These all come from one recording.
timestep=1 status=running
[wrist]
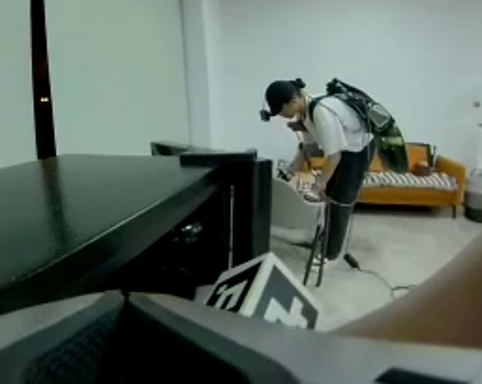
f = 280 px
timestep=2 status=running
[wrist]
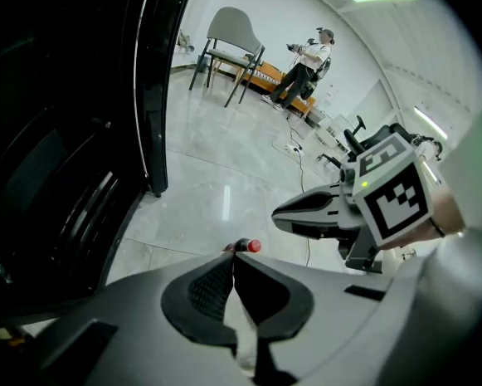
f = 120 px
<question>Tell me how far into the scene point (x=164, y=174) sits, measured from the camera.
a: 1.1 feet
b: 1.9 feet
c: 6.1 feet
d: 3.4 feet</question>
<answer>a</answer>
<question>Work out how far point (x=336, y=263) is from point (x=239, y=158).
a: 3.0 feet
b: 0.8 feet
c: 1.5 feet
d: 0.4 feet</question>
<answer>a</answer>
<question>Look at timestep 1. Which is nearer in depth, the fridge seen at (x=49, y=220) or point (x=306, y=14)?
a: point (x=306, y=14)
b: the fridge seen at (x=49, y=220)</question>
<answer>b</answer>
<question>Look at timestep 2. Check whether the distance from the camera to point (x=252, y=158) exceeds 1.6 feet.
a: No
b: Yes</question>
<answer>b</answer>
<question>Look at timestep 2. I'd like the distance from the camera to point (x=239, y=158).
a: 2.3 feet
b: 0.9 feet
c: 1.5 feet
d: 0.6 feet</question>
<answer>a</answer>
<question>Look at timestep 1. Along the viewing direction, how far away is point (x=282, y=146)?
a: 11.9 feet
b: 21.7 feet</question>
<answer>a</answer>
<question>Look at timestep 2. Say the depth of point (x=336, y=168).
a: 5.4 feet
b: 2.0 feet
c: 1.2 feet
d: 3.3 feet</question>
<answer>a</answer>
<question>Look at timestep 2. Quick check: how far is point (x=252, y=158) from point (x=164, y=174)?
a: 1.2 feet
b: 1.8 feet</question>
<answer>b</answer>
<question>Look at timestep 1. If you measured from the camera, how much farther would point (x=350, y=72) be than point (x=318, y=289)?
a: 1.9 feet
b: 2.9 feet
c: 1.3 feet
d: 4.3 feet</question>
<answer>d</answer>
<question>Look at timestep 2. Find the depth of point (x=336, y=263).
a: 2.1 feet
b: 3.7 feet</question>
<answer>a</answer>
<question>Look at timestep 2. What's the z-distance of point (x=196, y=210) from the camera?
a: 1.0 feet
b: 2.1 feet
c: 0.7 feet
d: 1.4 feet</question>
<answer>d</answer>
